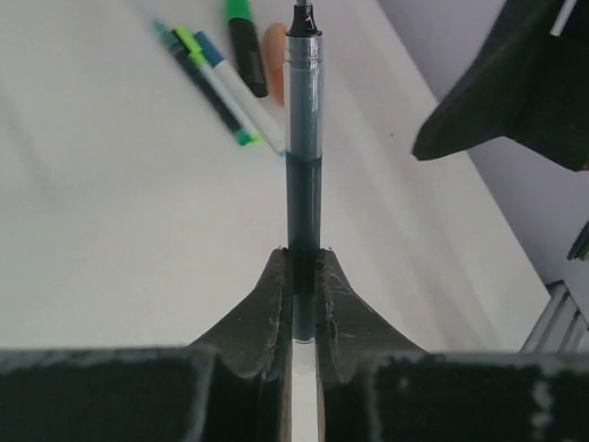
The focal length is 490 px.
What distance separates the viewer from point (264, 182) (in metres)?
0.380

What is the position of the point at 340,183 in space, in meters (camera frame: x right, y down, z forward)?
(0.042, -0.034, 0.444)

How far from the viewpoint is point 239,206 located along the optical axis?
35.2cm

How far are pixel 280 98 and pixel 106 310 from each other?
0.247 meters

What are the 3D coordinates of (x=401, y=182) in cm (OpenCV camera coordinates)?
(11.4, -4.1, 51.8)

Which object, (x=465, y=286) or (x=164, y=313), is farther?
(x=465, y=286)

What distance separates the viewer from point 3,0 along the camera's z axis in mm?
298

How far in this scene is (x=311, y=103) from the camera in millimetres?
117

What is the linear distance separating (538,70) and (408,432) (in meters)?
0.222

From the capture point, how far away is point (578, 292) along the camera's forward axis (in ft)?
2.249

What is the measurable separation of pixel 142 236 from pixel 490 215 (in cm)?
48.7

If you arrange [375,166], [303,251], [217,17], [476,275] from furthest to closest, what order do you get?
[476,275], [375,166], [217,17], [303,251]

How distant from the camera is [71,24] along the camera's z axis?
0.323 metres

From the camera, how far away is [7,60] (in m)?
0.283

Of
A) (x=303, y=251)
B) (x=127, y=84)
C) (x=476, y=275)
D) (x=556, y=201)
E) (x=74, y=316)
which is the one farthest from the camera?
(x=556, y=201)

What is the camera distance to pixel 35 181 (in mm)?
264

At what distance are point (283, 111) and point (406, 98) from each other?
0.817 feet

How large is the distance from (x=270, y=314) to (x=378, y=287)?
0.331 meters

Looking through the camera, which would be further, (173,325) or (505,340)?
(505,340)

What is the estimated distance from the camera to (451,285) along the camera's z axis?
494 millimetres

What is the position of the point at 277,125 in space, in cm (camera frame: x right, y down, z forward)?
(-1.5, -8.2, 41.9)

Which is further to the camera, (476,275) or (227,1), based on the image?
(476,275)
